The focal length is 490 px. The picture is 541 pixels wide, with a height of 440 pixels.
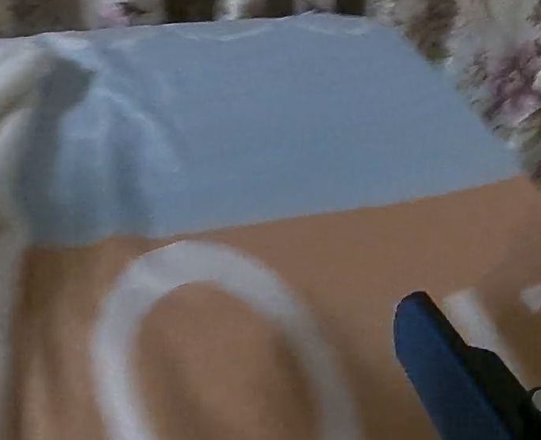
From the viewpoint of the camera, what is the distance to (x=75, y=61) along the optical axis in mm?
335

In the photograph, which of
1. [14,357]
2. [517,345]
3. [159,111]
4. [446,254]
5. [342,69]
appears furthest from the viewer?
[342,69]

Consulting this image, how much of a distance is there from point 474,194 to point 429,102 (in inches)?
3.90

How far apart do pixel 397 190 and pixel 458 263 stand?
0.059 m

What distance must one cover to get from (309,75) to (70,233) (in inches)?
8.34

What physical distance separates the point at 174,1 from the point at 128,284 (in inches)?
16.77

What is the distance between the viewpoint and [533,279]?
0.242 metres

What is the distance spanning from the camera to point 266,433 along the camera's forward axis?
0.581 feet

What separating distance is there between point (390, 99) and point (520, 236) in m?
0.141

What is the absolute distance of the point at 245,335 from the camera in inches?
8.11

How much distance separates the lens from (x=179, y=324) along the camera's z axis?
206mm

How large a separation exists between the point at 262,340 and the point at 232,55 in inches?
9.25

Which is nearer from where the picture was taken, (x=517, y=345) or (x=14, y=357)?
(x=14, y=357)

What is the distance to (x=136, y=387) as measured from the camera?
7.21 inches

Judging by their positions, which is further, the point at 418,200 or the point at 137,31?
the point at 137,31

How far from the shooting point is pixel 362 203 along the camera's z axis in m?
0.270

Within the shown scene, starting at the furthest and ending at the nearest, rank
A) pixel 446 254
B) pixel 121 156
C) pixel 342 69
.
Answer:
pixel 342 69 → pixel 121 156 → pixel 446 254

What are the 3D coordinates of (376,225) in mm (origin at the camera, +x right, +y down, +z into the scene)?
(57, 3, 260)

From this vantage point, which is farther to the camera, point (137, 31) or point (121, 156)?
point (137, 31)

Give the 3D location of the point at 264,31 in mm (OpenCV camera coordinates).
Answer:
(-2, -158, 394)

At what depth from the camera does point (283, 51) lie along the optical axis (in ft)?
1.225

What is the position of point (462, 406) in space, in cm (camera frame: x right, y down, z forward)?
(3.7, 3.6, 8.4)

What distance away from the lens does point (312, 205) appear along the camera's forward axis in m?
0.264
